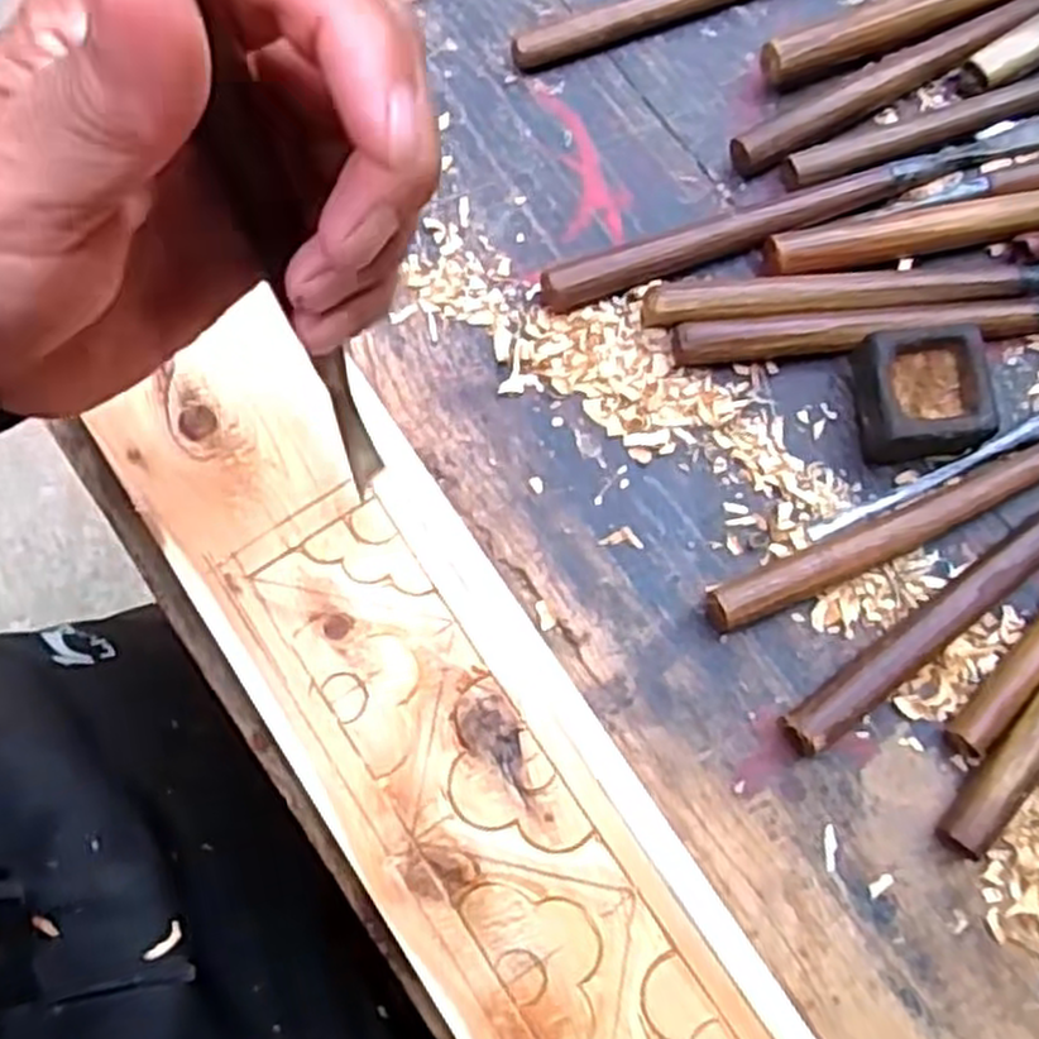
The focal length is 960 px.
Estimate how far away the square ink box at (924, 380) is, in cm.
38.3
